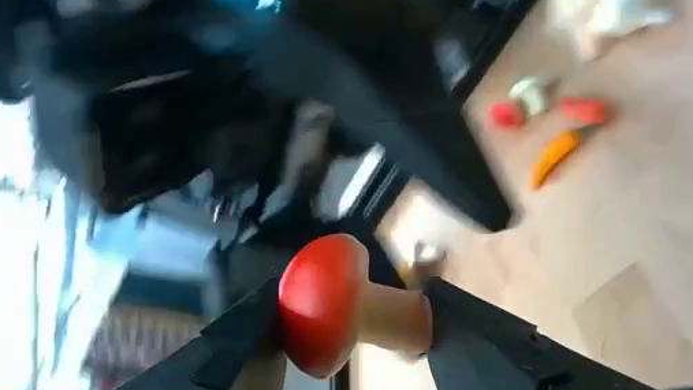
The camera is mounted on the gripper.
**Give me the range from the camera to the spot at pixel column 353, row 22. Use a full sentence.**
In camera coordinates, the spot at pixel column 353, row 22 has a depth of 4.9 in.

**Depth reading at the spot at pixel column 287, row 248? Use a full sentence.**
The distance from the camera to the spot at pixel column 287, row 248 is 6.7 in.

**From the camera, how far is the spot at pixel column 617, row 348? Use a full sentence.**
Measured from the camera, the spot at pixel column 617, row 348 is 9.5 in away.

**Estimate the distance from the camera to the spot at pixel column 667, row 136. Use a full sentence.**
In camera coordinates, the spot at pixel column 667, row 136 has a depth of 10.2 in.

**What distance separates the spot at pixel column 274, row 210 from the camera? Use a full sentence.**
The camera depth at the spot at pixel column 274, row 210 is 7.0 in.

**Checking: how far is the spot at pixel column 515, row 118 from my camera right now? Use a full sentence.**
Along the camera's viewing axis, the spot at pixel column 515, row 118 is 15.1 in out.

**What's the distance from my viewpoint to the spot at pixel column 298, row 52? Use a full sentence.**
The spot at pixel column 298, row 52 lies at roughly 4.8 in from the camera.

